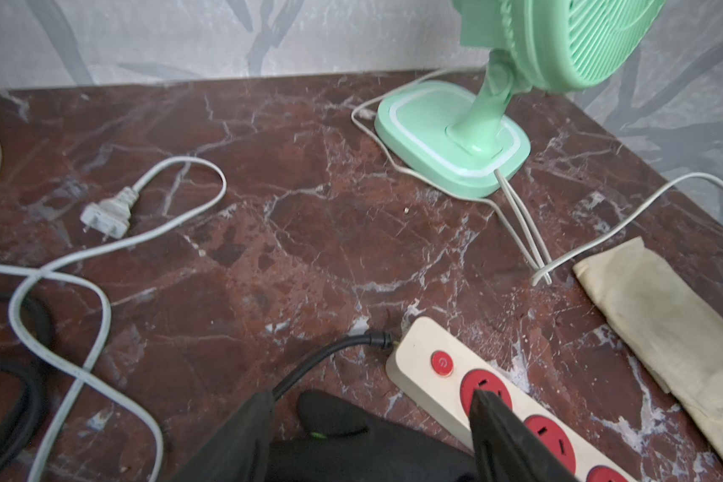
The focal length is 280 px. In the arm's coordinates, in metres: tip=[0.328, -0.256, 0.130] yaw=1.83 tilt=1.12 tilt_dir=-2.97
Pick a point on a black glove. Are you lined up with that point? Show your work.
Black glove: pixel (362, 456)
Where the gripper would land, going straight down: (339, 438)
Gap right in the image ≈ 0.014 m
Gap up in the image ≈ -0.009 m
Image right, in the arm's axes = (cos(yaw), sin(yaw)) = (cos(1.83), sin(1.83)) = (-0.256, 0.967)
Image up, in the arm's axes = (-sin(yaw), cos(yaw)) = (-0.967, -0.256)
Move = gap right × image right + gap up × image up = 0.014 × (-0.256, 0.967) + (-0.009) × (-0.967, -0.256) = (0.005, 0.016) m
Target = tip + move = (0.328, -0.256) + (0.005, 0.016) = (0.333, -0.240) m
Distance to move = √(0.005² + 0.016²) = 0.017 m
Lined up (within 0.02 m)? 0.017 < 0.02, so yes
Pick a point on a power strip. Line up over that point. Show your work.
Power strip: pixel (436, 369)
Where the gripper would land, going straight down: (339, 438)
Gap right in the image ≈ 0.063 m
Gap up in the image ≈ 0.038 m
Image right, in the arm's axes = (cos(yaw), sin(yaw)) = (cos(1.83), sin(1.83)) = (-0.256, 0.967)
Image up, in the arm's axes = (-sin(yaw), cos(yaw)) = (-0.967, -0.256)
Move = gap right × image right + gap up × image up = 0.063 × (-0.256, 0.967) + 0.038 × (-0.967, -0.256) = (-0.053, 0.051) m
Target = tip + move = (0.328, -0.256) + (-0.053, 0.051) = (0.275, -0.205) m
Distance to move = √((-0.053)² + 0.051²) = 0.074 m
Lined up already (within 0.02 m)? 0.074 ≥ 0.02, so no
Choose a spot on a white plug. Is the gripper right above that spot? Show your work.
White plug: pixel (104, 216)
Where the gripper would land, going straight down: (339, 438)
Gap right in the image ≈ -0.198 m
Gap up in the image ≈ 0.136 m
Image right, in the arm's axes = (cos(yaw), sin(yaw)) = (cos(1.83), sin(1.83)) = (-0.256, 0.967)
Image up, in the arm's axes = (-sin(yaw), cos(yaw)) = (-0.967, -0.256)
Move = gap right × image right + gap up × image up = -0.198 × (-0.256, 0.967) + 0.136 × (-0.967, -0.256) = (-0.081, -0.226) m
Target = tip + move = (0.328, -0.256) + (-0.081, -0.226) = (0.247, -0.482) m
Distance to move = √((-0.081)² + (-0.226)²) = 0.240 m
Lined up (within 0.02 m)? 0.240 ≥ 0.02, so no
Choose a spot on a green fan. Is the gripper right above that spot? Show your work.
Green fan: pixel (562, 40)
Where the gripper would land, going straight down: (339, 438)
Gap right in the image ≈ 0.127 m
Gap up in the image ≈ 0.211 m
Image right, in the arm's axes = (cos(yaw), sin(yaw)) = (cos(1.83), sin(1.83)) = (-0.256, 0.967)
Image up, in the arm's axes = (-sin(yaw), cos(yaw)) = (-0.967, -0.256)
Move = gap right × image right + gap up × image up = 0.127 × (-0.256, 0.967) + 0.211 × (-0.967, -0.256) = (-0.237, 0.069) m
Target = tip + move = (0.328, -0.256) + (-0.237, 0.069) = (0.091, -0.187) m
Distance to move = √((-0.237)² + 0.069²) = 0.247 m
Lined up (within 0.02 m)? 0.247 ≥ 0.02, so no
